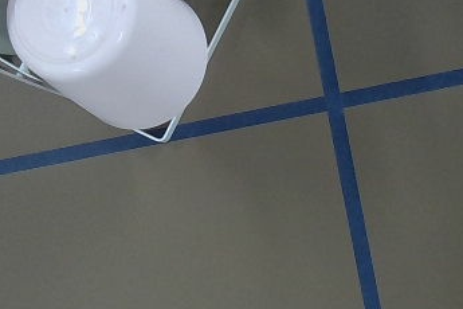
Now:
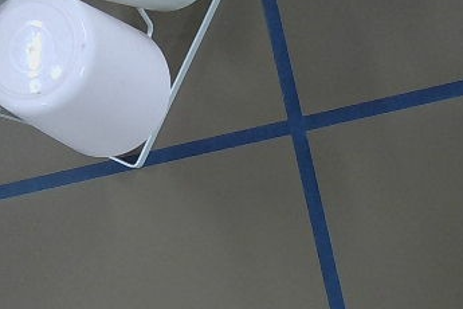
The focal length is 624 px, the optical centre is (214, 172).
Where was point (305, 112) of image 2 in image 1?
[342, 88]
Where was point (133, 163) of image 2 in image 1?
[159, 137]
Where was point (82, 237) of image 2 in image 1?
[104, 213]
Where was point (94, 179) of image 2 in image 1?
[117, 152]
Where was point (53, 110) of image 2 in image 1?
[86, 77]
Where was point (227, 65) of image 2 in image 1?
[261, 36]
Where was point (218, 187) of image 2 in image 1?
[247, 165]
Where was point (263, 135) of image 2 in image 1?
[297, 111]
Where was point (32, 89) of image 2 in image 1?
[66, 53]
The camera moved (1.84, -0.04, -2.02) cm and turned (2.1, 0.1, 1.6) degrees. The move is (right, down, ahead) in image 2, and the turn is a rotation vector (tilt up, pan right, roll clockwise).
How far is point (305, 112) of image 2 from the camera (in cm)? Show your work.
Match in image 1: (342, 88)
Lens distortion: small
Corrected for the turn = (342, 88) rotated by (-2.1, -0.1, -1.6) degrees = (338, 108)
Parallax in x = 338 - 305 = 33 px
Pixels from centre = 338 - 214 = 124 px
Depth = (focal length * move right - pixels from centre * move ahead) / parallax = (624 * 1.84 - 124 * (-2.02)) / 33 = (1148.16 - (-250.48)) / 33 = 1398.64 / 33 = 42.4 cm
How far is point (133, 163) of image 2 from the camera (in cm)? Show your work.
Match in image 1: (159, 137)
Lens distortion: small
Corrected for the turn = (159, 137) rotated by (-2.1, -0.1, -1.6) degrees = (157, 161)
Parallax in x = 157 - 133 = 24 px
Pixels from centre = 157 - 214 = -57 px
Depth = (focal length * move right - pixels from centre * move ahead) / parallax = (624 * 1.84 - (-57) * (-2.02)) / 24 = (1148.16 - 115.14) / 24 = 1033.02 / 24 = 43.0 cm
